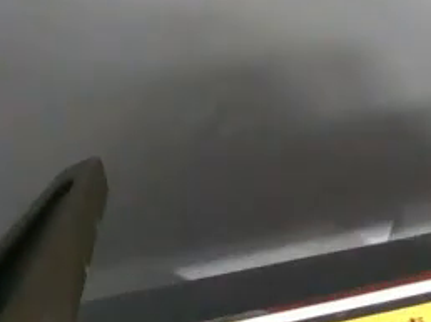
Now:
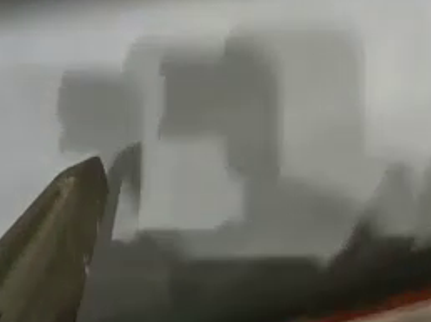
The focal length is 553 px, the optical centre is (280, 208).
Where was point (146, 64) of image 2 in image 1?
out of view
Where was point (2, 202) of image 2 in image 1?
out of view
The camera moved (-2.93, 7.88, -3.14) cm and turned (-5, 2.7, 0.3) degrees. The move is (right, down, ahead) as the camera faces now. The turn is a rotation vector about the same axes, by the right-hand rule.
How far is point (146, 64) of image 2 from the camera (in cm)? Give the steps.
Same point in image 1: out of view, so can't triangulate
Depth: about 16.8 cm
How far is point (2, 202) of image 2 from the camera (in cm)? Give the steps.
Same point in image 1: out of view, so can't triangulate
Depth: about 15.4 cm
